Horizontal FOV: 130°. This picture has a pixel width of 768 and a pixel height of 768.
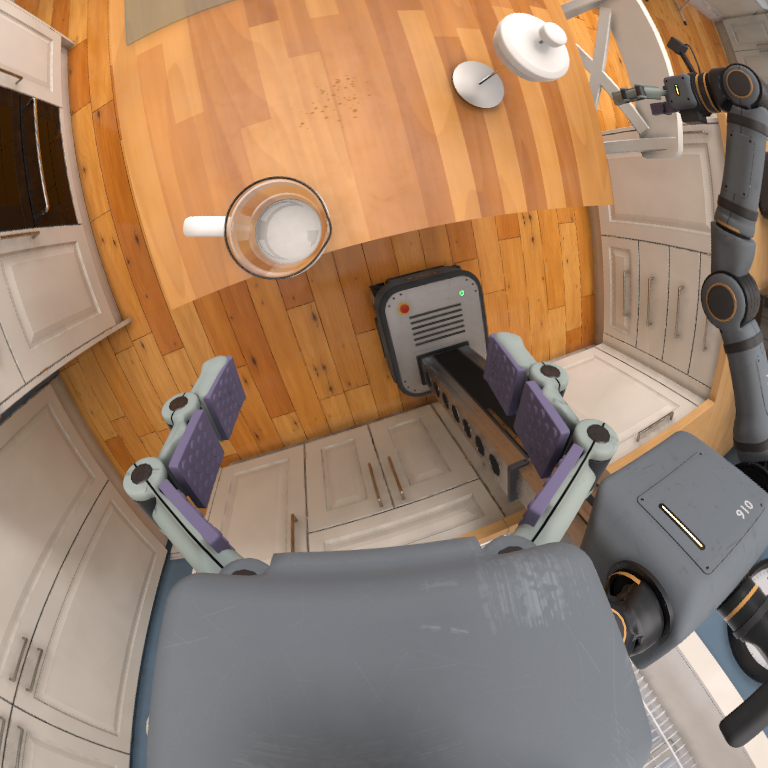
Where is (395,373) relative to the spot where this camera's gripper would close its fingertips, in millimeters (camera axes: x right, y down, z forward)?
(53, -32, 1166)

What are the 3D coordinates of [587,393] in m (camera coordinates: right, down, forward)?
(0.883, 0.041, 1.286)

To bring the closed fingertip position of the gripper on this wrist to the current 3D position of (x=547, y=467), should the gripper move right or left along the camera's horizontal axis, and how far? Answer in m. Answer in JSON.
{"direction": "right", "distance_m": 0.061}

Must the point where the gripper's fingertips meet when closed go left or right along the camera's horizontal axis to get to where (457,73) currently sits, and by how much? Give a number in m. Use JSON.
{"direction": "right", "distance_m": 0.118}

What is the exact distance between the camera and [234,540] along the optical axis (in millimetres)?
1035

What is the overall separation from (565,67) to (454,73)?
0.587ft

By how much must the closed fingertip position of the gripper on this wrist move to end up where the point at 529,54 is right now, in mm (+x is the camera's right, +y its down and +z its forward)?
(169, -354, 80)

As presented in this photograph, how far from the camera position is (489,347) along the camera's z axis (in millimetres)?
136

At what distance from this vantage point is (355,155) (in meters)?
0.387

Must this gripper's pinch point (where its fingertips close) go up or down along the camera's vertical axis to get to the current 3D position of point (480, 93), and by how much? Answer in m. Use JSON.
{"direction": "up", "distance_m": 0.427}

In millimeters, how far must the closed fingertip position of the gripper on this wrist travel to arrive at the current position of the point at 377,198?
374

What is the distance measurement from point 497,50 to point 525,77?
46 mm

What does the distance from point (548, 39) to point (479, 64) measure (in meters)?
0.196

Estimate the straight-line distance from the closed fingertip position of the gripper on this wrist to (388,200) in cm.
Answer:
37.6

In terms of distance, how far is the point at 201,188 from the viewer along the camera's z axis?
0.360 metres

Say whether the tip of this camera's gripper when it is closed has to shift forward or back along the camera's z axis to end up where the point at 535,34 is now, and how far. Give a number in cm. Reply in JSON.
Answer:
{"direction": "forward", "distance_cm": 6.6}

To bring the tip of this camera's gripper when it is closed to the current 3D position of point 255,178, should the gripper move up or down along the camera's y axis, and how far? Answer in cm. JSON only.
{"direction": "up", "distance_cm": 26.7}

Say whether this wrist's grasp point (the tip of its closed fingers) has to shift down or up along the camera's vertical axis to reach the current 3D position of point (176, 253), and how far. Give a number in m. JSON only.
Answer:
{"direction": "up", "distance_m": 0.175}

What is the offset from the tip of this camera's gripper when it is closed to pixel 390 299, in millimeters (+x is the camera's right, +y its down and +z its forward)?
(32, -292, 1036)

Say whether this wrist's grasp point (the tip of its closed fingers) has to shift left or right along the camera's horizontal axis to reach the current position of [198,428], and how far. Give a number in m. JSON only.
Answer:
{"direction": "left", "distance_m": 0.051}
